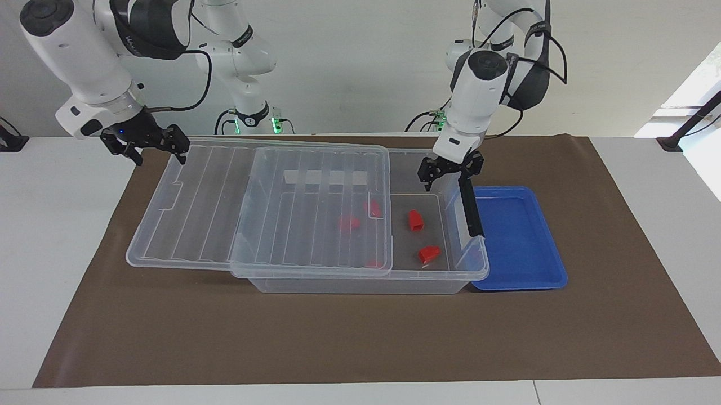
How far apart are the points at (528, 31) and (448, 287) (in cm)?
62.9
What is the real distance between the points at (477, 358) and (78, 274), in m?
1.051
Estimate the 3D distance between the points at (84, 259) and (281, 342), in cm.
60.5
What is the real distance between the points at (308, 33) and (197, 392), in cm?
143.7
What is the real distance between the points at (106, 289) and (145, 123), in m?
0.533
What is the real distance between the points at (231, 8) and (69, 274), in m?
0.848
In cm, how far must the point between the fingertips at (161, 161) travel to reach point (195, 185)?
12.9
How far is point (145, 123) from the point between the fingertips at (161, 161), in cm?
14.5
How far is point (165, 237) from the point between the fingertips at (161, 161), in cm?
17.3
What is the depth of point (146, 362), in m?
0.802
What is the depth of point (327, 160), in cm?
94.0
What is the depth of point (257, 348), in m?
0.823
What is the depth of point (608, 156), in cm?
122.0
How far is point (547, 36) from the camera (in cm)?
68.4
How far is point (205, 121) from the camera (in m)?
1.942
